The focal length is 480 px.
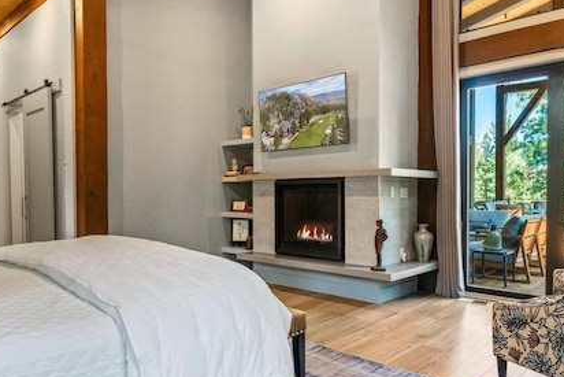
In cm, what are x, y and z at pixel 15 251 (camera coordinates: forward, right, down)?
(251, -141, 33)

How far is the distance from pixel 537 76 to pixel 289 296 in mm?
2963

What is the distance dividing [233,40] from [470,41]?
2.69 meters

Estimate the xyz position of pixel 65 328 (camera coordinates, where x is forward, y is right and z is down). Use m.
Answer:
(1.47, -0.67, 0.43)

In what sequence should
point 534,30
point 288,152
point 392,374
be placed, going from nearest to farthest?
point 392,374
point 534,30
point 288,152

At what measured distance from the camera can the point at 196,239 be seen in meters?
5.60

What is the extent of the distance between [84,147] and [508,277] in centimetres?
434

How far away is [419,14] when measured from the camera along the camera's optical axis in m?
4.83

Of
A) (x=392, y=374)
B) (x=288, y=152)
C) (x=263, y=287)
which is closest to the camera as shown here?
(x=263, y=287)

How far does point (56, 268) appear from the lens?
203 centimetres

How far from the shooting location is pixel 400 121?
4628 mm

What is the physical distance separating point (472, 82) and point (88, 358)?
14.3 feet

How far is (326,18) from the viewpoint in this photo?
4.76 m

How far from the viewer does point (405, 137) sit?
15.4ft

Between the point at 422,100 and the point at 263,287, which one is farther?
the point at 422,100

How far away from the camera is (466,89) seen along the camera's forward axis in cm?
477

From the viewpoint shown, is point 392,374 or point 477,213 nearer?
point 392,374

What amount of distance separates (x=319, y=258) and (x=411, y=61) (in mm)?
2104

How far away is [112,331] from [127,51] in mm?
4344

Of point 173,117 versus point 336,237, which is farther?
point 173,117

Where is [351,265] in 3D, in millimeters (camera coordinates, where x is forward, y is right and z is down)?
(4456, 632, 707)

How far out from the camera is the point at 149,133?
5.35 m

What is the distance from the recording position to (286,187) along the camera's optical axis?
5067mm
